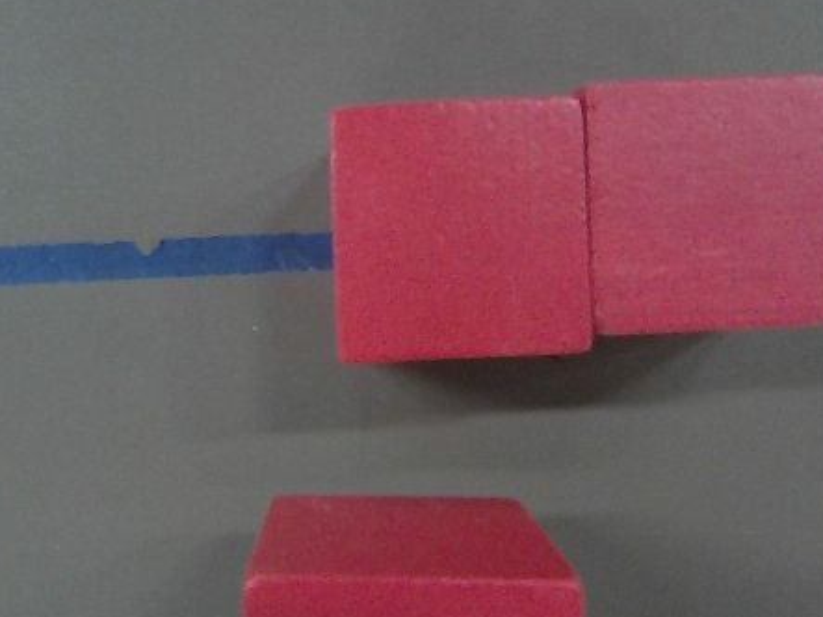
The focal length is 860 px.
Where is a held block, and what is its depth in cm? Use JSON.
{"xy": [415, 606], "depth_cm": 13.5}
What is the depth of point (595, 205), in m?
0.173
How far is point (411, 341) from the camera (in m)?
0.172
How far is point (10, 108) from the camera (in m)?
0.220
